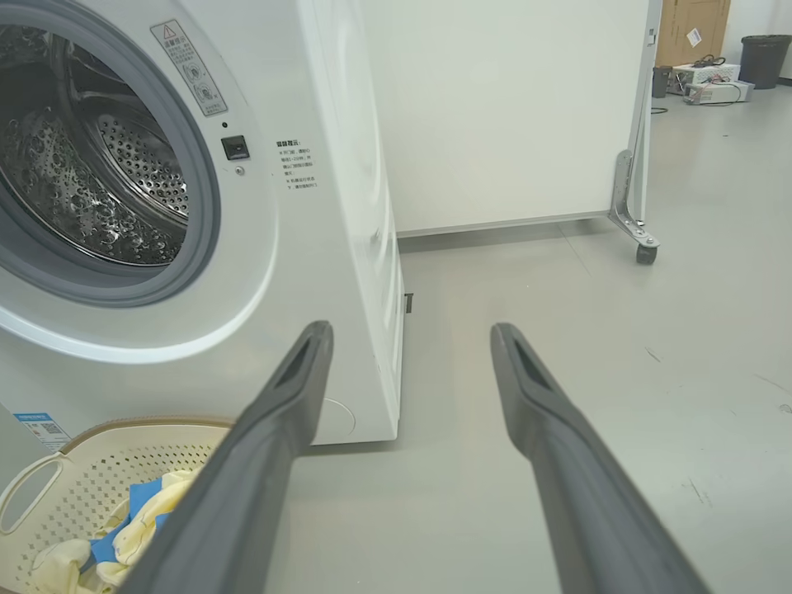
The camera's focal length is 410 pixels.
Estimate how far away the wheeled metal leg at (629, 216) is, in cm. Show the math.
Actual size ≈ 24.2 cm
Edges: (615, 168), (643, 263)
Apparent size = √((643 - 615)² + (263 - 168)²) = 99 px
Depth = focal length × actual size / apparent size = 410 × 24.2 / 99 = 100.2 cm
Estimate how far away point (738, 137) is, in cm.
159.3
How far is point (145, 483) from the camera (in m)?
0.55
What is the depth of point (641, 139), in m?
0.94
